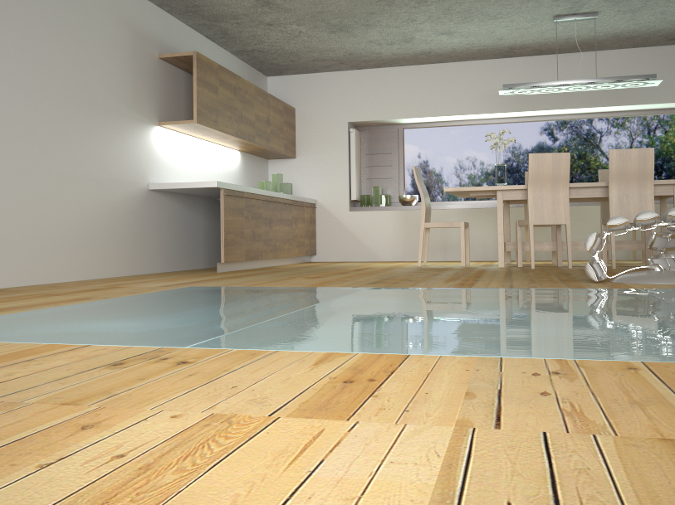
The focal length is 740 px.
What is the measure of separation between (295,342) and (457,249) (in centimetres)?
723

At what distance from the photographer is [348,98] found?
935cm

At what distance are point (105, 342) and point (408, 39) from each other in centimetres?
658

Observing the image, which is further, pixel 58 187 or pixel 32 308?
pixel 58 187

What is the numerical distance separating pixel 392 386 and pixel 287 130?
802 centimetres

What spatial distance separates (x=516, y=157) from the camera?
929cm

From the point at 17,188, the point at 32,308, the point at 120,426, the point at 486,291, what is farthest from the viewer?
the point at 17,188

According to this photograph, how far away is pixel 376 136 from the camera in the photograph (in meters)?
9.64

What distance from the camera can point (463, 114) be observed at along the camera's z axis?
9.01 metres

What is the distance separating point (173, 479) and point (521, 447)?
45cm

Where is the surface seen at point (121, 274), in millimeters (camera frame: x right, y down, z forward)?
(-1774, 178, 5995)

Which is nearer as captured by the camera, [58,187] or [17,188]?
[17,188]

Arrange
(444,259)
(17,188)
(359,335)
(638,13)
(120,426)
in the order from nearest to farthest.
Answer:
(120,426) → (359,335) → (17,188) → (638,13) → (444,259)

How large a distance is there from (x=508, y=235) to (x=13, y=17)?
205 inches

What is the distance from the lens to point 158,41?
6.62 meters

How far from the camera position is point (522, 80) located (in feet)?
29.0

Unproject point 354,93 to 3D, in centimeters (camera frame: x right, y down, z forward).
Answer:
(22, -204, 932)

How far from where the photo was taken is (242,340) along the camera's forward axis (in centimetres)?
205

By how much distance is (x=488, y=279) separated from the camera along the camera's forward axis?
16.5 ft

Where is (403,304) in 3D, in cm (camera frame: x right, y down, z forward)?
(28, 22, 312)

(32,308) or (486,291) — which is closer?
(32,308)

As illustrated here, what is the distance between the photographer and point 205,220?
7639 mm

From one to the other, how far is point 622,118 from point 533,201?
317 cm
